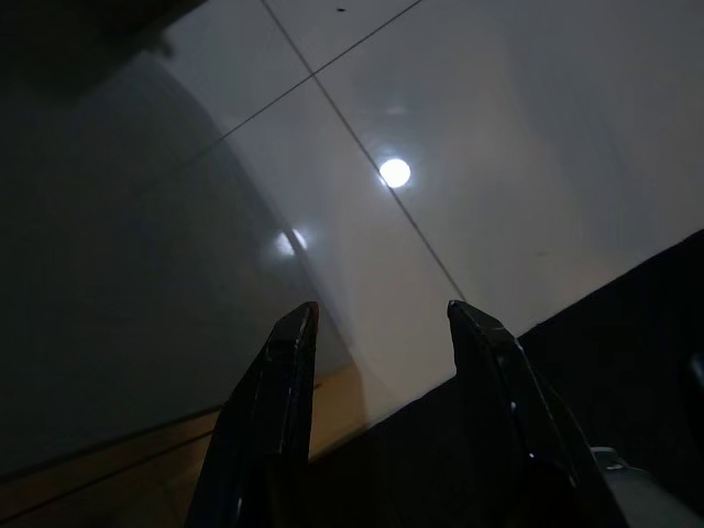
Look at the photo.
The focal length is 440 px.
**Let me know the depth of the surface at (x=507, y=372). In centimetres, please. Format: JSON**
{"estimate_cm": 7.8}

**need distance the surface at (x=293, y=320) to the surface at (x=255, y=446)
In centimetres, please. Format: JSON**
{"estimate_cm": 3.3}

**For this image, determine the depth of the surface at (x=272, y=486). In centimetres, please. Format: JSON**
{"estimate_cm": 6.5}

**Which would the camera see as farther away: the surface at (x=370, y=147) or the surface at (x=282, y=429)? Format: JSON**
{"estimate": "surface at (x=370, y=147)"}

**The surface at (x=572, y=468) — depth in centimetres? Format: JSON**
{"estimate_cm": 6.5}

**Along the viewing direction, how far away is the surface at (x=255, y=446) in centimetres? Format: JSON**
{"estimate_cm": 7.0}

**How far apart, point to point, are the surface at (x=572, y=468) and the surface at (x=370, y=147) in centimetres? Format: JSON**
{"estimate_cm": 50.4}

